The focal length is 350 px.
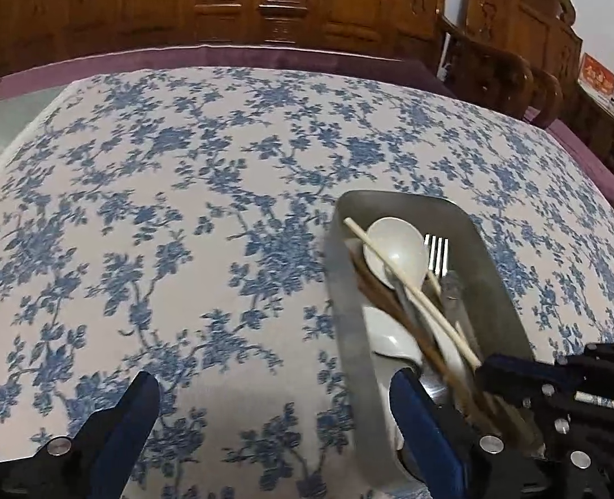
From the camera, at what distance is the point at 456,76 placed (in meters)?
0.98

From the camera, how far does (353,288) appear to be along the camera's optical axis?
0.21 meters

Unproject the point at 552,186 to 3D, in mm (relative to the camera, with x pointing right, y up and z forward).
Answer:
(424, 119, 484)

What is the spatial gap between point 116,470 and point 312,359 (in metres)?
0.17

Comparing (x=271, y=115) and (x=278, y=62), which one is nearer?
(x=271, y=115)

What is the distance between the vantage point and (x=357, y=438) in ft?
0.63

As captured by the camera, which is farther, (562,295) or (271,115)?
(271,115)

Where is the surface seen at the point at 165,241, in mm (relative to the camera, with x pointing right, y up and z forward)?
(-117, 9, 271)

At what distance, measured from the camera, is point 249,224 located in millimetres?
297

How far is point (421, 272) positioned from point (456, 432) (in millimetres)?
199

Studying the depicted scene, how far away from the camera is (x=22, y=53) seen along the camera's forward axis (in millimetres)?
844

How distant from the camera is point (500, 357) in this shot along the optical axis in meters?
0.17

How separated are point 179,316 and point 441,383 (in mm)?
186

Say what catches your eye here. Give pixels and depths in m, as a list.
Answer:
- flowered tablecloth (162,180): 0.320 m

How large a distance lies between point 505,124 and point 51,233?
797mm

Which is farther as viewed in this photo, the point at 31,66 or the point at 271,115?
the point at 31,66

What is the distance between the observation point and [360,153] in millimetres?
406

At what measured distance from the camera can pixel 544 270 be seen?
1.089ft
